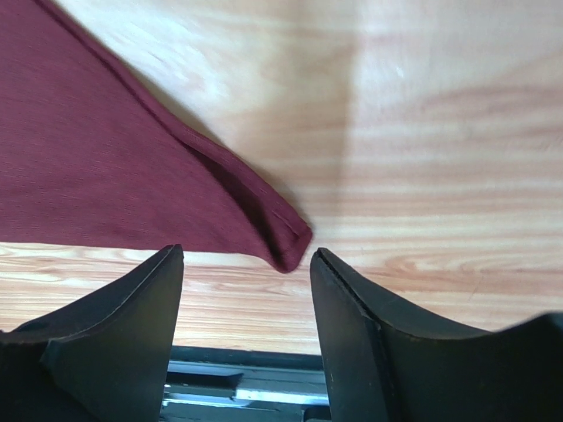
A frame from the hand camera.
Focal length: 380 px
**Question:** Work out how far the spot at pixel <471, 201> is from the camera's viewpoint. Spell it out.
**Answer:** Nineteen centimetres.

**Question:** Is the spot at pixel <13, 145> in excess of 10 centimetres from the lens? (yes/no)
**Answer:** Yes.

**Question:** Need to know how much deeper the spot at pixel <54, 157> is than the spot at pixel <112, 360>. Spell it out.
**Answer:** Eleven centimetres.

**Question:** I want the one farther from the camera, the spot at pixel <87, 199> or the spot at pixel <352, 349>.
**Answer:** The spot at pixel <87, 199>.

